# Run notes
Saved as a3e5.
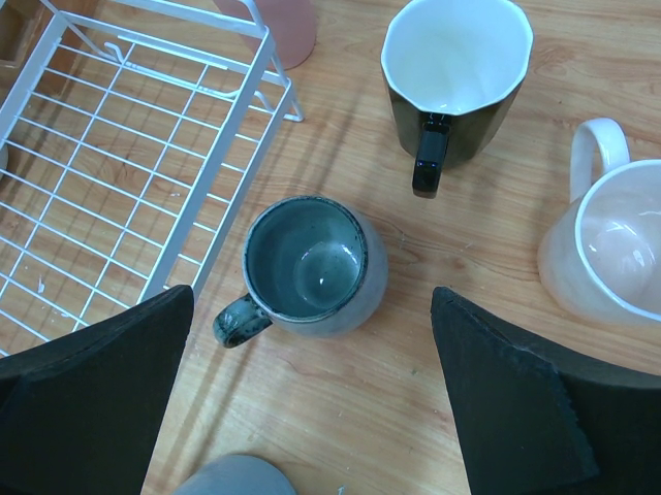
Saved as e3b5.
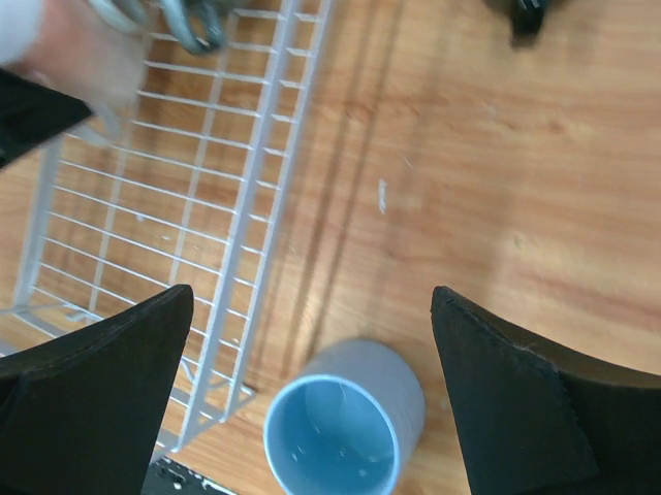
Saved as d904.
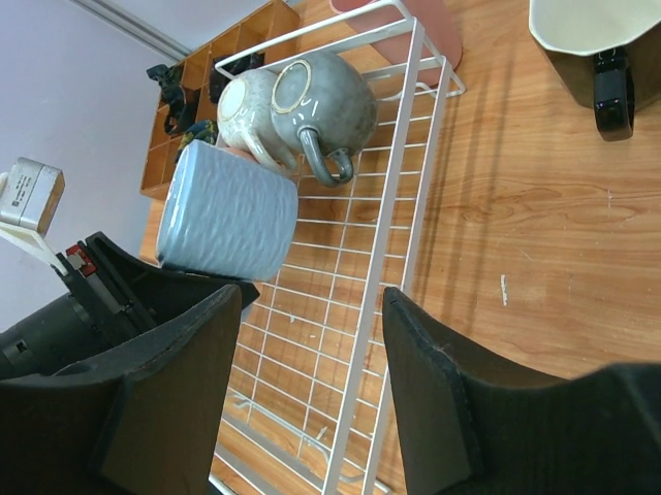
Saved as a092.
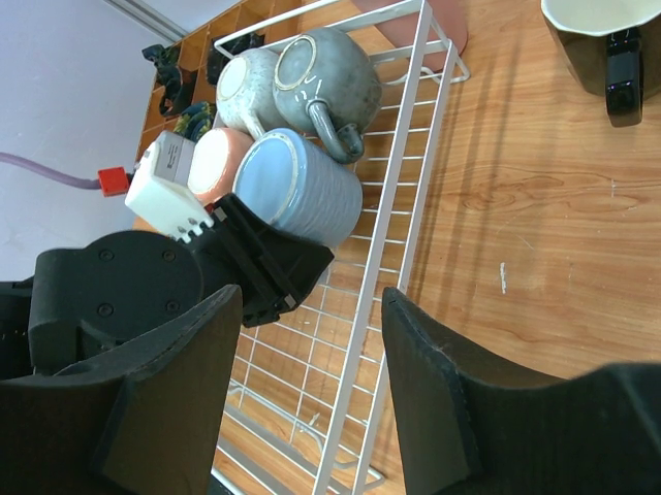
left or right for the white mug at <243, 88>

left

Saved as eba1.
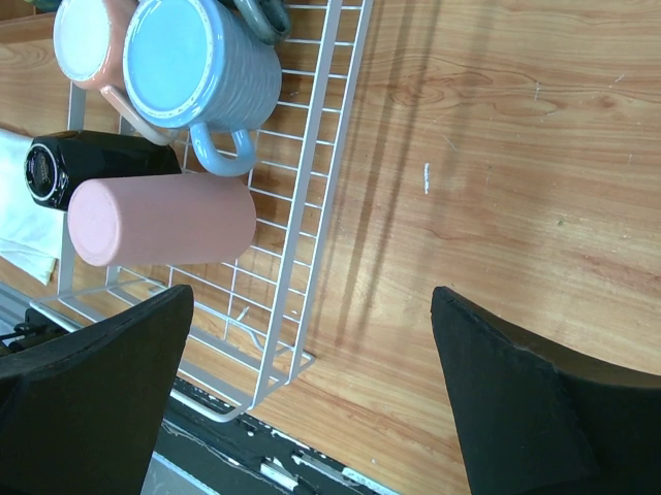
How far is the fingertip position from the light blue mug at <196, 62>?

approximately 21.1 centimetres

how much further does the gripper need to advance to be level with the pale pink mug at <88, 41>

approximately 24.7 centimetres

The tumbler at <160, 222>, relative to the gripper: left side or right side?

left

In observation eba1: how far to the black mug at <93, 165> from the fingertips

approximately 26.7 centimetres

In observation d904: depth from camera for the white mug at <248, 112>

approximately 42.0 centimetres

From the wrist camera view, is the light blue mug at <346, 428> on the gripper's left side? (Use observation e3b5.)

no

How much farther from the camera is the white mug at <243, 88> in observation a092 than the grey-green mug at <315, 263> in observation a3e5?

8.4 centimetres

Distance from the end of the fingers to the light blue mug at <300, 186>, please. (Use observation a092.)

approximately 18.9 centimetres

